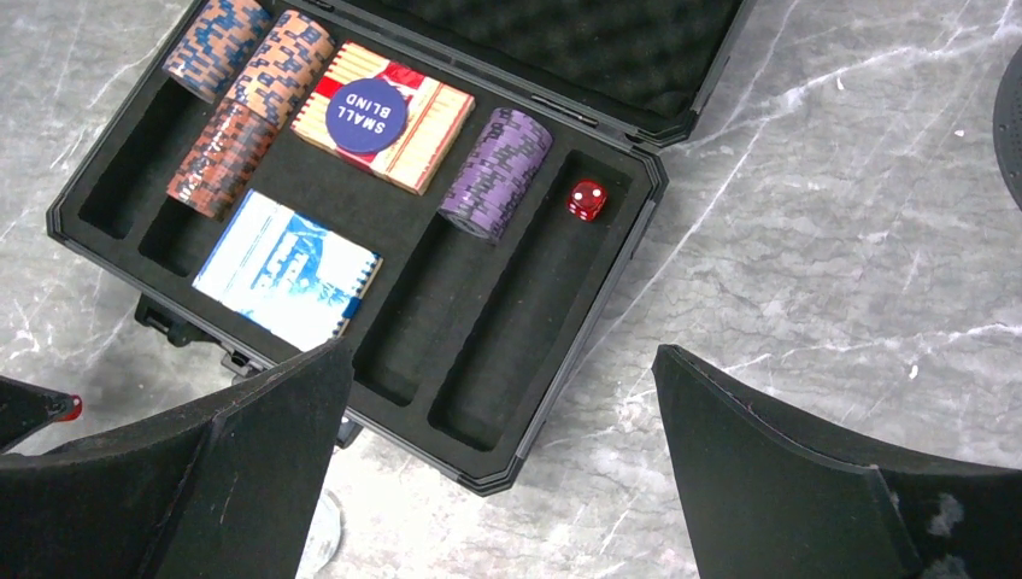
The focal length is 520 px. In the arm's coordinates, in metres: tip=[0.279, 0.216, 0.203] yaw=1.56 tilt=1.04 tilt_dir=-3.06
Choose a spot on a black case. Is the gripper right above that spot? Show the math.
Black case: pixel (470, 328)
Spot straight below the gripper: (548, 361)
Gap right in the picture ≈ -0.042 m
Gap up in the picture ≈ 0.018 m
Picture right, in the arm's axes = (cos(yaw), sin(yaw)) = (cos(1.56), sin(1.56)) = (0.011, 1.000)
Picture up, in the arm's axes = (-sin(yaw), cos(yaw)) = (-1.000, 0.011)
Move = gap right × picture right + gap up × picture up = -0.042 × (0.011, 1.000) + 0.018 × (-1.000, 0.011) = (-0.018, -0.042) m
Target = tip + move = (0.279, 0.216) + (-0.018, -0.042) = (0.261, 0.174) m
Distance to move = √((-0.018)² + (-0.042)²) = 0.046 m
Lined up (within 0.02 m)? 0.046 ≥ 0.02, so no
